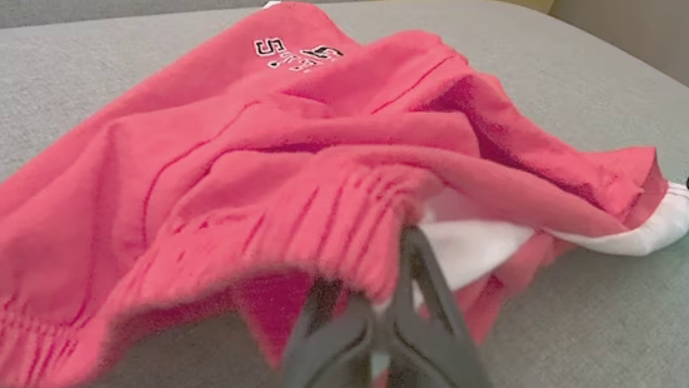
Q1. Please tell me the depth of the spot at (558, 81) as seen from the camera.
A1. 46.9 centimetres

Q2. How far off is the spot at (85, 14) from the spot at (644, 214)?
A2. 45.0 centimetres

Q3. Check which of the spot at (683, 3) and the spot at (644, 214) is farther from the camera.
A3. the spot at (683, 3)

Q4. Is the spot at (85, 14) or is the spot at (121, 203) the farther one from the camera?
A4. the spot at (85, 14)

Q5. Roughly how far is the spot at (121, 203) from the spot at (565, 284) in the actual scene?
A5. 17.7 centimetres

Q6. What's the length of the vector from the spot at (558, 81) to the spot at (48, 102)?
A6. 35.9 centimetres

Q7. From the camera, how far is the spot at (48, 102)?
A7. 27.1 centimetres

